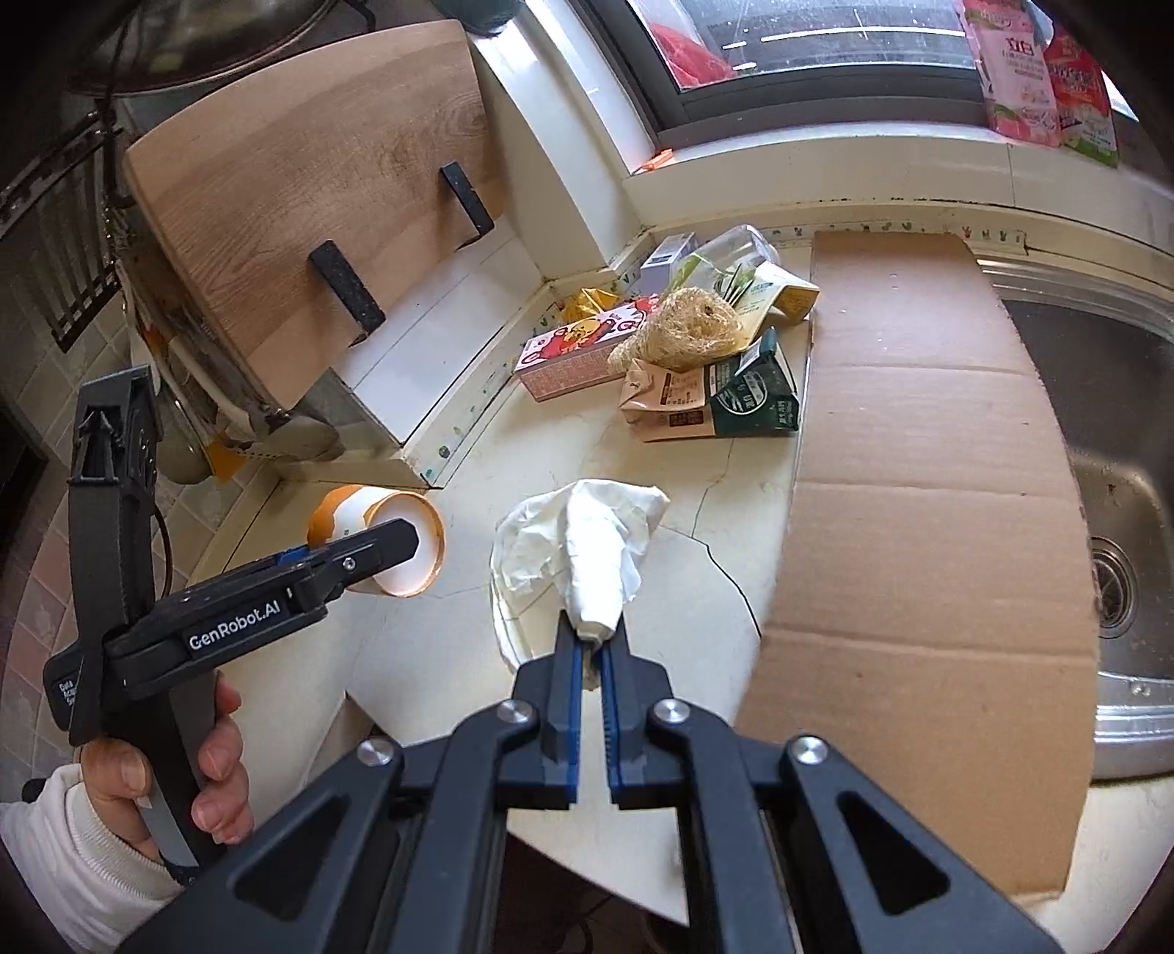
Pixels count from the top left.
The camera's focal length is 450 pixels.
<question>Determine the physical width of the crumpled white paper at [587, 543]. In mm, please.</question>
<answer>About 53 millimeters</answer>
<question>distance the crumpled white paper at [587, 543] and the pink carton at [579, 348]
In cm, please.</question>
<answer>About 24.4 centimeters</answer>
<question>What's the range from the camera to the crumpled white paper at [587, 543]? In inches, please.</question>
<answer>About 5.0 inches</answer>
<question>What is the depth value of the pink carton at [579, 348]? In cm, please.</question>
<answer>About 33.2 centimeters</answer>
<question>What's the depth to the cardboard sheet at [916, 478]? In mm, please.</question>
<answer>About 174 millimeters</answer>
